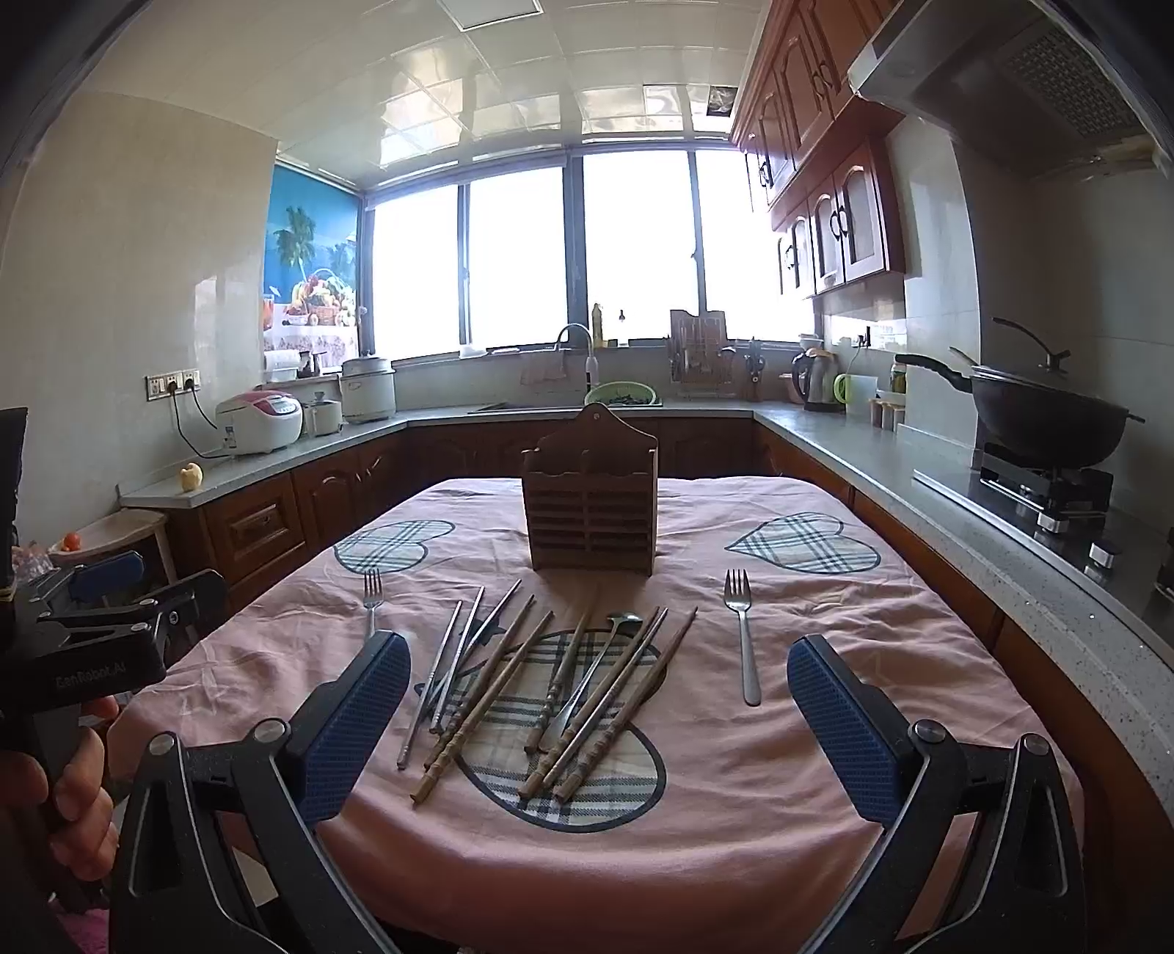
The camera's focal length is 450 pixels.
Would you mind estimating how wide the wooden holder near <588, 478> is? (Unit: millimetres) approx. 147 millimetres
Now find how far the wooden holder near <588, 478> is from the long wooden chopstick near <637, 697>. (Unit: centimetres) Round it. approx. 25 centimetres
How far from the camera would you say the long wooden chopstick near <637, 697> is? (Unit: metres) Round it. approx. 0.30 metres
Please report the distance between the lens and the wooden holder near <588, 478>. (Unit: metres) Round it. approx. 0.48 metres
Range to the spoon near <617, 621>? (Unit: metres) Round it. approx. 0.40 metres
